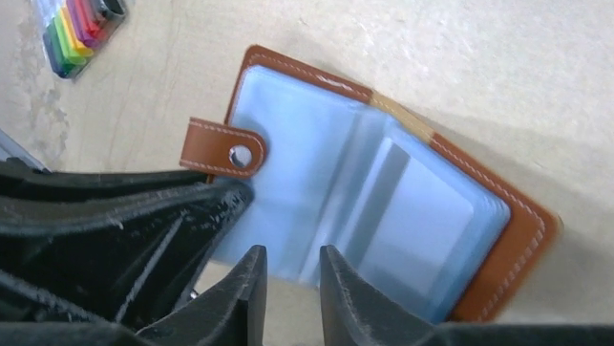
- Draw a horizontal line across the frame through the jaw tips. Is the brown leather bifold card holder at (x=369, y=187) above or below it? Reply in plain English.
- In the frame, the brown leather bifold card holder at (x=369, y=187) is above the jaw tips.
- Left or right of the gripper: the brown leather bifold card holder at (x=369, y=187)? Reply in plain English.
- The brown leather bifold card holder? right.
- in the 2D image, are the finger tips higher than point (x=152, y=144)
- No.
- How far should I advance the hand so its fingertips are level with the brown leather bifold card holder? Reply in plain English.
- Estimated 3.7cm.
